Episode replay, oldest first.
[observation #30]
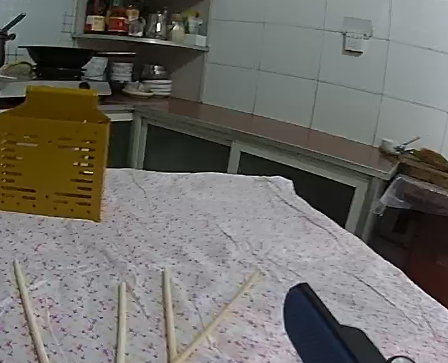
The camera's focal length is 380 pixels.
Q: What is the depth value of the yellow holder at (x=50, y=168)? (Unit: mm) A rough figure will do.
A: around 454 millimeters
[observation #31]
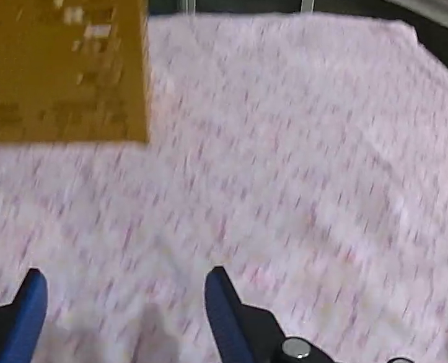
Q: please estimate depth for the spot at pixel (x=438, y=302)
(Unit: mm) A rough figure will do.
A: around 192 millimeters
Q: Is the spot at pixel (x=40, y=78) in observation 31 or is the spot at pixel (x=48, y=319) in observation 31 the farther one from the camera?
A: the spot at pixel (x=40, y=78) in observation 31
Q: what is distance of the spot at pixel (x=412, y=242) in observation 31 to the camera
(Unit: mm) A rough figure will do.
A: around 221 millimeters
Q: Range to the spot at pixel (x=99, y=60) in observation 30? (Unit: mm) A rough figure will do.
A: around 1892 millimeters
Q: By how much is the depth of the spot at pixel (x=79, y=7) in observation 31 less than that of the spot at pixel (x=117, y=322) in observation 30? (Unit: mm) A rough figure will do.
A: 113 millimeters
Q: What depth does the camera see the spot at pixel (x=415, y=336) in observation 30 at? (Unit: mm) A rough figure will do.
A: around 348 millimeters
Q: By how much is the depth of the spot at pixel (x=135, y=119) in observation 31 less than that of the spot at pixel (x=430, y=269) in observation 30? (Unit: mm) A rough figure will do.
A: 1023 millimeters
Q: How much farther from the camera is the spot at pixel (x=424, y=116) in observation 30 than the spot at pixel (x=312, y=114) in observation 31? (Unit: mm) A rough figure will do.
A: 1252 millimeters
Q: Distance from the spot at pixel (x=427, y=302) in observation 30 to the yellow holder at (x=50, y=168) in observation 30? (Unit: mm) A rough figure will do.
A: around 515 millimeters
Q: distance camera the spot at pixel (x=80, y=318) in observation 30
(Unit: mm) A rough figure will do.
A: around 297 millimeters
